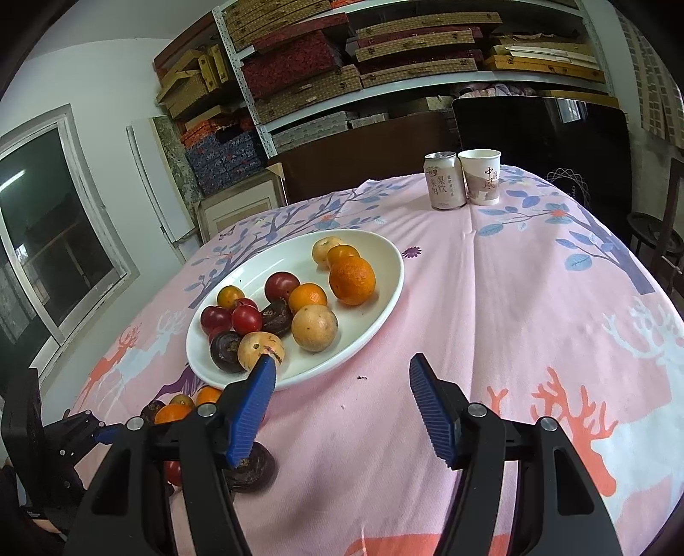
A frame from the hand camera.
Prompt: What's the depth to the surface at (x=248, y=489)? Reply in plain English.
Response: It's roughly 0.140 metres from the lens.

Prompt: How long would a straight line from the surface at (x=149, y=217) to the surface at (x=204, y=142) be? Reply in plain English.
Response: I get 0.568 metres.

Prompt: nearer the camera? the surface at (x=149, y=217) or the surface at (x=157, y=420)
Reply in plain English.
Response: It's the surface at (x=157, y=420).

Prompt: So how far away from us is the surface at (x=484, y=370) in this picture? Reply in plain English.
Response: The camera is 0.163 metres from the surface at (x=484, y=370).

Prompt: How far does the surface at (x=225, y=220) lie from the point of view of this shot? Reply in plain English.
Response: 1.382 metres from the camera.

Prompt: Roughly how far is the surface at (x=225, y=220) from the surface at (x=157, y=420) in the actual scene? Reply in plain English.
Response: Looks like 1.427 metres.

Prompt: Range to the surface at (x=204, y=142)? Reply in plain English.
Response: Somewhere near 1.276 metres.

